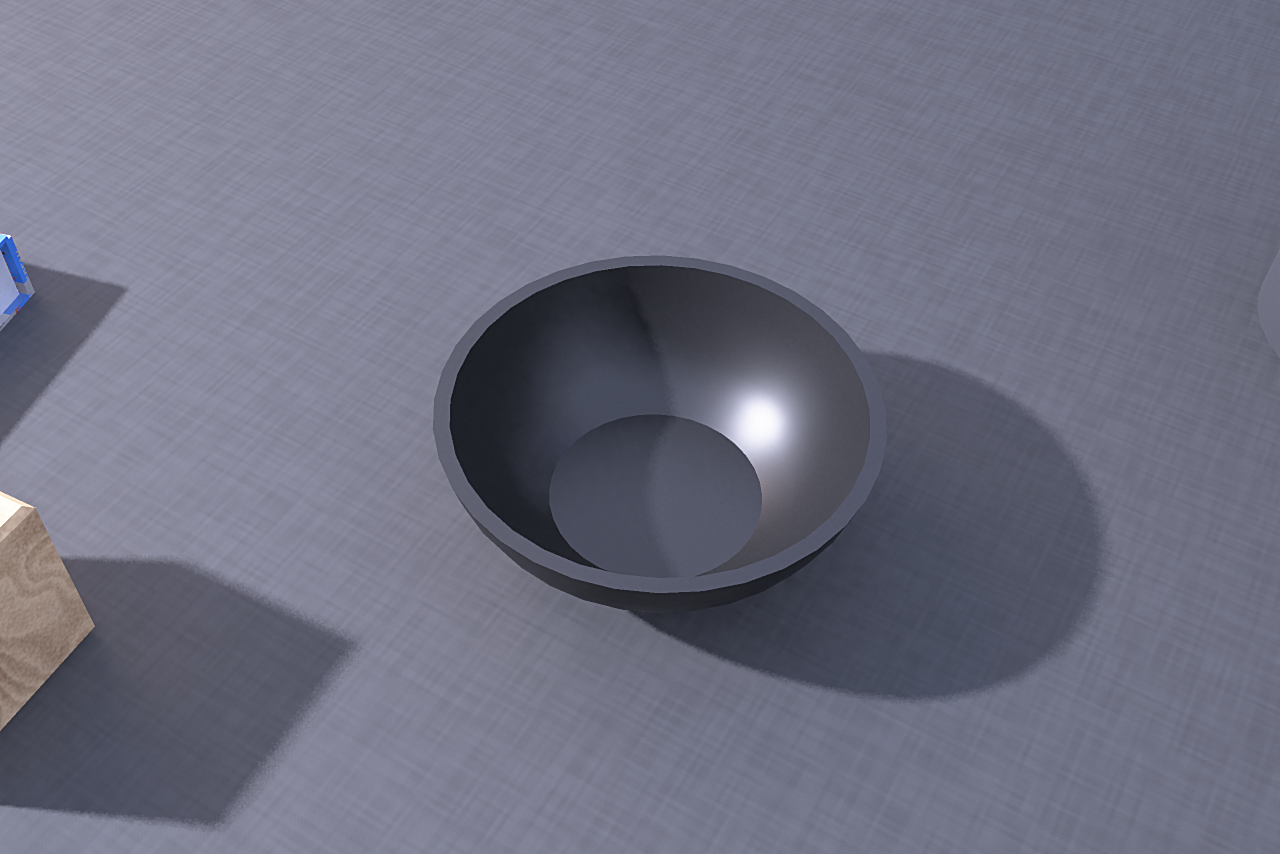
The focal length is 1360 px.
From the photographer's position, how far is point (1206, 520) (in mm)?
273

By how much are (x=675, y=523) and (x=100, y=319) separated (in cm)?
14.0

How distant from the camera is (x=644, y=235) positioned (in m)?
0.327

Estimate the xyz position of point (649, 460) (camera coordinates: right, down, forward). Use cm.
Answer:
(0.2, 0.7, 27.5)

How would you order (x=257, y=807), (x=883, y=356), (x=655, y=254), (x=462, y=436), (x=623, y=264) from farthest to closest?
(x=655, y=254) → (x=883, y=356) → (x=623, y=264) → (x=462, y=436) → (x=257, y=807)

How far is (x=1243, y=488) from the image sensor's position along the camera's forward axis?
279 mm

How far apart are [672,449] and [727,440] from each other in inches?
0.46

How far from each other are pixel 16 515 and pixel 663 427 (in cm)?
12.3

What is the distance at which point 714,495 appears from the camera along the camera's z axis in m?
0.269

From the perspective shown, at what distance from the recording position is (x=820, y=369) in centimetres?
26.7

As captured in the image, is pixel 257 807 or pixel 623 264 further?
pixel 623 264

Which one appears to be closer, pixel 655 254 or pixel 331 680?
pixel 331 680

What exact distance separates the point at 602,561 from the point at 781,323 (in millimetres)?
60

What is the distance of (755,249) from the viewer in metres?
0.325

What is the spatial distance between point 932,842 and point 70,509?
175 millimetres

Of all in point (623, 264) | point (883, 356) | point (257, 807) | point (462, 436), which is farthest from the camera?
point (883, 356)

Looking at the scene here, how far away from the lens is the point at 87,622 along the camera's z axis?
0.809ft

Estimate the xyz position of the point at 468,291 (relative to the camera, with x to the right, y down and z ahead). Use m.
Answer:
(-0.039, -0.031, 0.313)

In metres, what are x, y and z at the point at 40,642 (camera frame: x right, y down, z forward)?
(-0.104, 0.037, 0.236)

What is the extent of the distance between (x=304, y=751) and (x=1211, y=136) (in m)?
0.277

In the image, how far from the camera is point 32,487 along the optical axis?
0.891 feet

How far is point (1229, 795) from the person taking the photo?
23.3cm

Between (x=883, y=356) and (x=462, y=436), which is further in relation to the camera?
(x=883, y=356)
